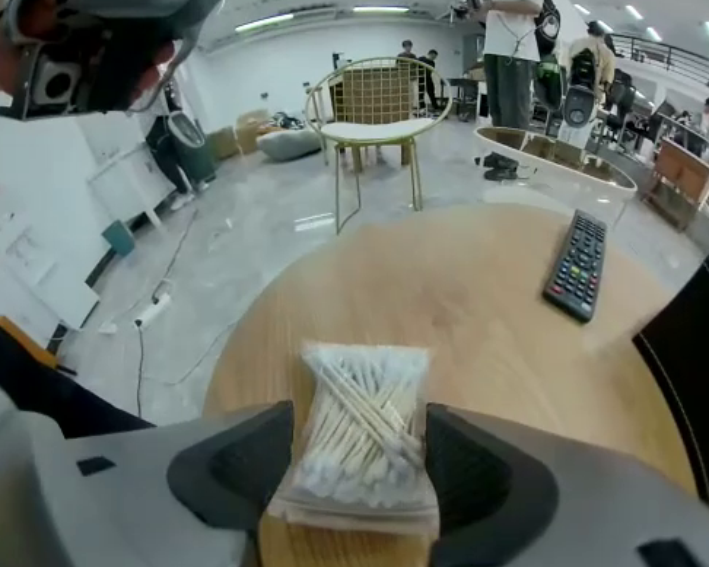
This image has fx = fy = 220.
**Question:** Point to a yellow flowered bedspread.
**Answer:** I don't see a yellow flowered bedspread.

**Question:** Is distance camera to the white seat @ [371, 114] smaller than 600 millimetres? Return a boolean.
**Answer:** False

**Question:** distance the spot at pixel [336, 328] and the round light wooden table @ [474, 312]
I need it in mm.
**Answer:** Taking depth into account, the spot at pixel [336, 328] and the round light wooden table @ [474, 312] are 107 millimetres apart.

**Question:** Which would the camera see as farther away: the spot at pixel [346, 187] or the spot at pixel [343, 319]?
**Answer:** Comparing the spot at pixel [343, 319] and the spot at pixel [346, 187], the more distant object is the spot at pixel [346, 187].

